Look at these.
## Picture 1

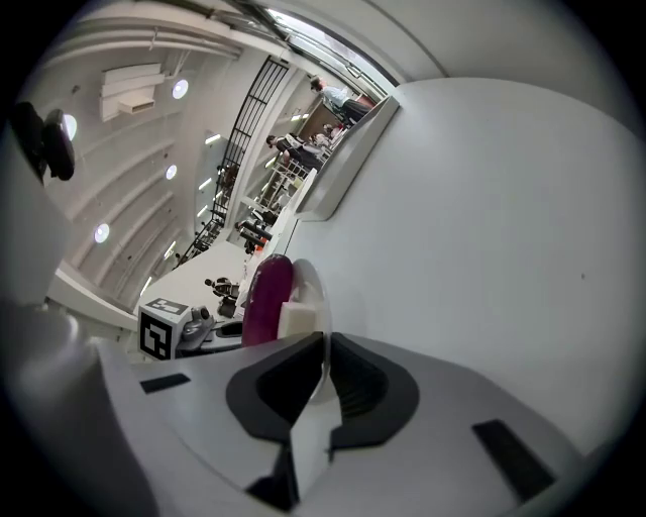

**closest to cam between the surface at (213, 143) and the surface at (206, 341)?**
the surface at (206, 341)

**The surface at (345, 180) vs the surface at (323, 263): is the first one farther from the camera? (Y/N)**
Y

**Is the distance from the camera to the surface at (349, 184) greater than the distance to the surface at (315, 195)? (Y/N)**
N

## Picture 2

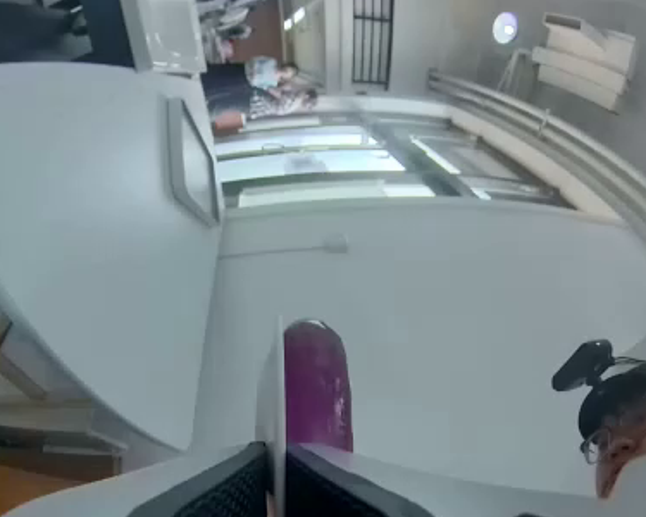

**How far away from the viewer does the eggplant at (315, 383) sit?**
4.4 in

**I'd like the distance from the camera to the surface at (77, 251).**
7.3 in

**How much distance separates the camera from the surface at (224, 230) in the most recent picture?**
47.7 in

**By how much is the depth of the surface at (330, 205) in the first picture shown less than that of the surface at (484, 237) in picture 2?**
46.0 in

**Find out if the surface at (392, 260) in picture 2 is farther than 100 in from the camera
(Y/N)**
N

